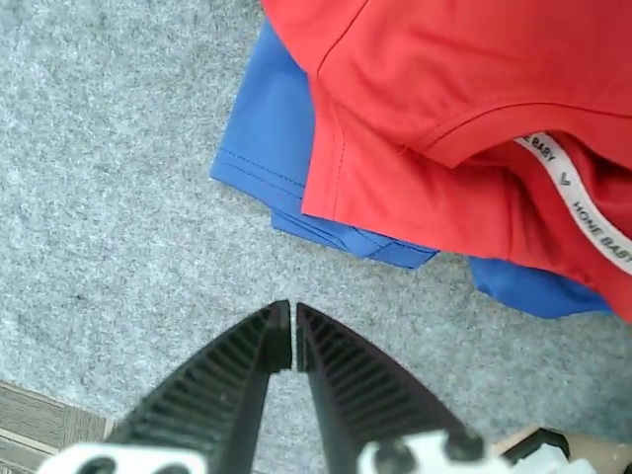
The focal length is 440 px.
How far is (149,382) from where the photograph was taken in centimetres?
27.9

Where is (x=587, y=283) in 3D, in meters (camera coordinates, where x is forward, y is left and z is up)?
(0.194, -0.118, -0.020)

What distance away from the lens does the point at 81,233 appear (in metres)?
0.263

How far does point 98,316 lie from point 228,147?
0.445ft

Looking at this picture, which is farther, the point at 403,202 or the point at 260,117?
the point at 260,117

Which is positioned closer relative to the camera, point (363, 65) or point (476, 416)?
point (363, 65)

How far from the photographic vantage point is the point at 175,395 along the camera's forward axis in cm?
9.2

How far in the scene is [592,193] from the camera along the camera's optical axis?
0.149m

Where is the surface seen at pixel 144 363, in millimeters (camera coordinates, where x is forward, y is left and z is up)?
(276, 105, -78)

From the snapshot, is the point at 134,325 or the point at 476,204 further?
the point at 134,325

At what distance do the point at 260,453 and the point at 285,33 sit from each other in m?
0.240

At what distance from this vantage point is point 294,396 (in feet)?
0.875

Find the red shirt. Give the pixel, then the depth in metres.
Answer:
(474, 89), 0.167 metres

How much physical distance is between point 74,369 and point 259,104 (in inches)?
8.07

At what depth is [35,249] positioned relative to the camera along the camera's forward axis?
10.62 inches

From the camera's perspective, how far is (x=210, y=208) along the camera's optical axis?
0.813 feet

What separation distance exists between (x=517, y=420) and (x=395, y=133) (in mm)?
174

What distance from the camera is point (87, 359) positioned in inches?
11.09
